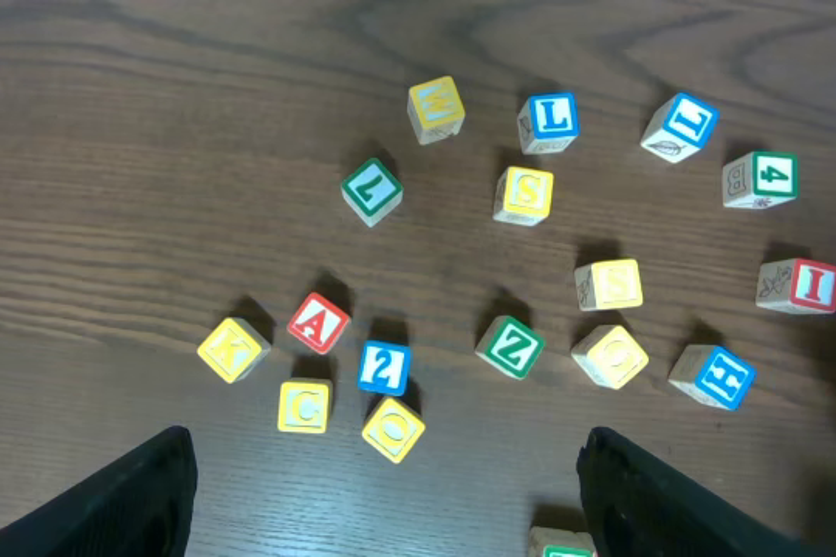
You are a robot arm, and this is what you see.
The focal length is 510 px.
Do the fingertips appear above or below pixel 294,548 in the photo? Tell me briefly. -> In the photo, the fingertips are above pixel 294,548.
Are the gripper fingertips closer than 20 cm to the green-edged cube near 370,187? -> no
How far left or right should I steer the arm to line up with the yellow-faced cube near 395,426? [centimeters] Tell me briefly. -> 0.8 cm right.
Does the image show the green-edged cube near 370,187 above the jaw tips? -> Yes.
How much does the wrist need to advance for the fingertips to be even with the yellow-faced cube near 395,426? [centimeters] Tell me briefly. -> The yellow-faced cube near 395,426 is 16.7 cm ahead.
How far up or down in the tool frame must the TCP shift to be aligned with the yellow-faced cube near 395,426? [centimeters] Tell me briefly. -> Move 14.5 cm down.
